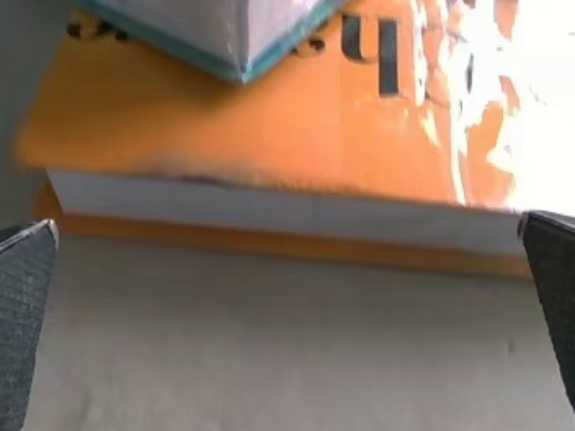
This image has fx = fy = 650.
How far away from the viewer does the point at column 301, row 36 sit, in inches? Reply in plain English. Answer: The point at column 301, row 36 appears at a camera distance of 6.4 inches.
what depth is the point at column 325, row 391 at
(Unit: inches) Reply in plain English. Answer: In camera coordinates, the point at column 325, row 391 has a depth of 5.9 inches.
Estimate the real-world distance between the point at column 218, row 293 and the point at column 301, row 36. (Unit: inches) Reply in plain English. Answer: The point at column 301, row 36 lies at a distance from the point at column 218, row 293 of about 2.7 inches.
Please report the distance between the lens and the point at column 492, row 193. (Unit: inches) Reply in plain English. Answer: Relative to the camera, the point at column 492, row 193 sits at a depth of 5.8 inches.
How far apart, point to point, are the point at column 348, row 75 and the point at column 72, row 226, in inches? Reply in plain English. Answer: Taking depth into account, the point at column 348, row 75 and the point at column 72, row 226 are 3.2 inches apart.
